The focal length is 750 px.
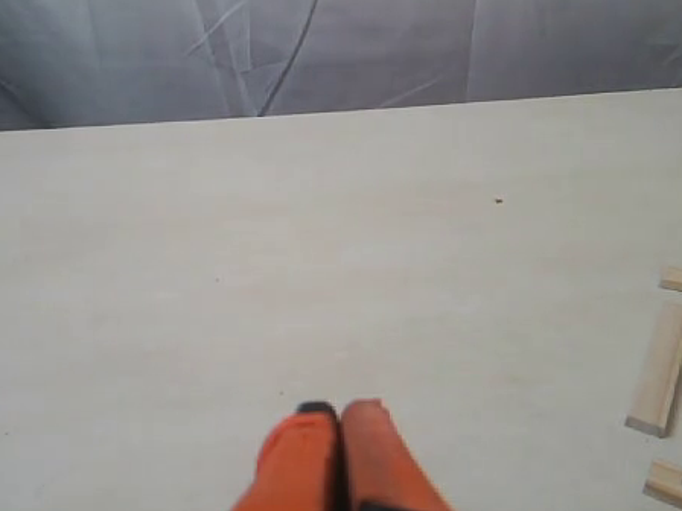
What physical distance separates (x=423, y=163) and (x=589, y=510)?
0.351m

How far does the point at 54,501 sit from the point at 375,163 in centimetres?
37.9

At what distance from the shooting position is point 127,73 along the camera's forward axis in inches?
31.60

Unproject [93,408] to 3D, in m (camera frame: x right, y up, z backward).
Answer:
(-0.121, -0.075, -0.366)

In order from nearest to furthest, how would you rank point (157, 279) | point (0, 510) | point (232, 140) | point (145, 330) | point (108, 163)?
point (0, 510), point (145, 330), point (157, 279), point (108, 163), point (232, 140)

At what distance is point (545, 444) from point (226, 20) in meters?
0.586

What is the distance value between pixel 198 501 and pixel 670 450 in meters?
0.217

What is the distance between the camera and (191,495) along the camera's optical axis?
323mm

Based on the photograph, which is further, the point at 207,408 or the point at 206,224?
the point at 206,224

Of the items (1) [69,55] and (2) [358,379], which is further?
(1) [69,55]

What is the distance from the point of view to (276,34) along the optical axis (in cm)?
80.3

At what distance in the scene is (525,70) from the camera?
887 mm

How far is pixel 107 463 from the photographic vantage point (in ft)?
1.108

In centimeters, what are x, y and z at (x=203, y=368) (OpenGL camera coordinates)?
(-7.2, -6.0, -39.3)

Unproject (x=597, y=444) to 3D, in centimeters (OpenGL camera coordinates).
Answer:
(12.0, -8.9, -35.5)

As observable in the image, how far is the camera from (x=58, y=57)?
0.797m

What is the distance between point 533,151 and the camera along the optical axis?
0.647m

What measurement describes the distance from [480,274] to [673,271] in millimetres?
123

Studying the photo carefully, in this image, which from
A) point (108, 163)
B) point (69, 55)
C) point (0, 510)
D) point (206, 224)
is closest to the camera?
point (0, 510)

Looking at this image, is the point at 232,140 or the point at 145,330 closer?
the point at 145,330

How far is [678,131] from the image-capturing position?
69.4cm

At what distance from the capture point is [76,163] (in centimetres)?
59.9

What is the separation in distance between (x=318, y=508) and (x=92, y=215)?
18.97 inches
